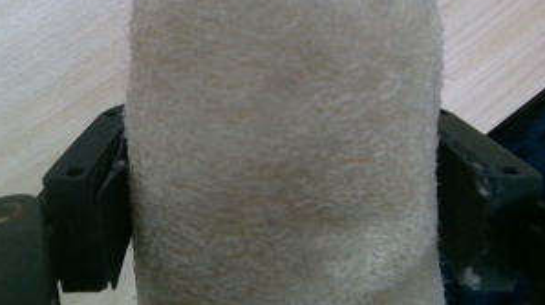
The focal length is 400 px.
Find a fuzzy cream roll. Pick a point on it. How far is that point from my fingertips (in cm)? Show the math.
Where the fingertips would meet: at (268, 128), depth ≈ 11.4 cm
Fuzzy cream roll: at (286, 70), depth ≈ 6.1 cm
Forward = object depth - fingertip depth = 6.1 - 11.4 = -5.3 cm
Right of the fingertips ≈ -0.2 cm
Down from the fingertips ≈ -1.2 cm
Straight-line distance = sqrt(forward^2 + right^2 + down^2) = sqrt((-5.3)^2 + (-0.2)^2 + (-1.2)^2) = 5.4 cm
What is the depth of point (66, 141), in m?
0.175
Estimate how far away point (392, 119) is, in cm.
6.5
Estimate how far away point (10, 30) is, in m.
0.160
